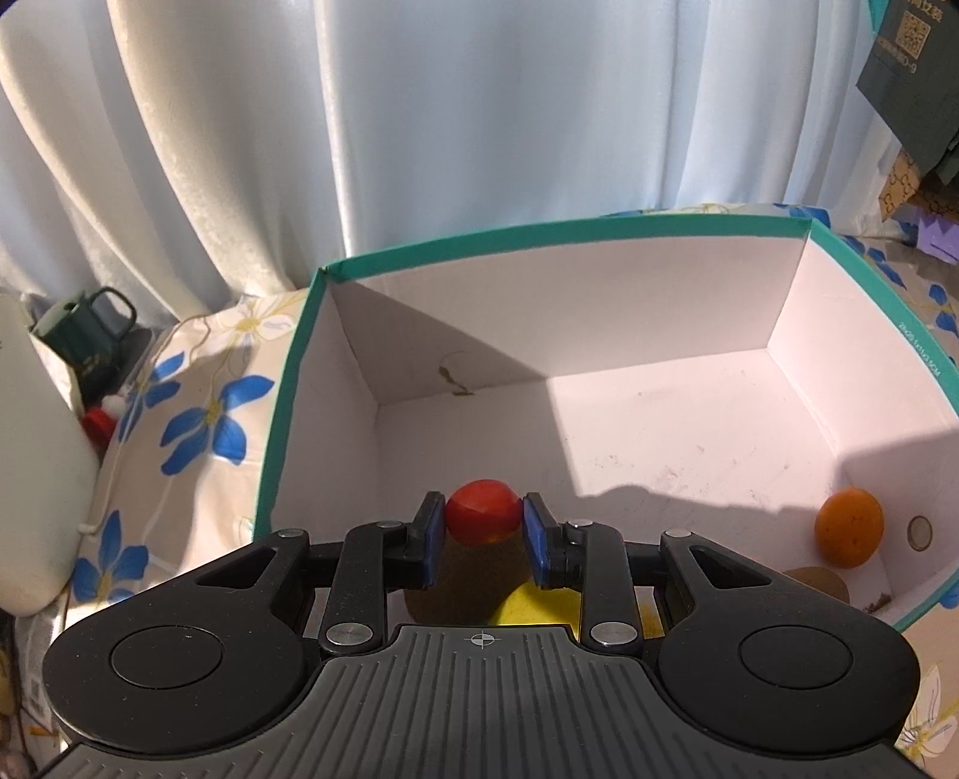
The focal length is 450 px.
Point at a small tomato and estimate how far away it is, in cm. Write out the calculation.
Pixel: (483, 510)
Edges: (479, 480), (487, 544)
Apparent size = sqrt((487 - 479)**2 + (544 - 480)**2) = 64 px
Physical size ~ 2.0 cm
Distance = focal length * physical size / apparent size = 450 * 2.0 / 64 = 14.1 cm
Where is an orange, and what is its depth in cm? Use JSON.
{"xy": [849, 528], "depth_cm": 15.7}
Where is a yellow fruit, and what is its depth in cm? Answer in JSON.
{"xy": [540, 603], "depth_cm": 14.0}
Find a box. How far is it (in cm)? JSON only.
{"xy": [540, 246], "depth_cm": 20.9}
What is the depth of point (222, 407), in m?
0.30
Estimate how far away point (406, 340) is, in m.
0.24
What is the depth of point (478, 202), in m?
0.37
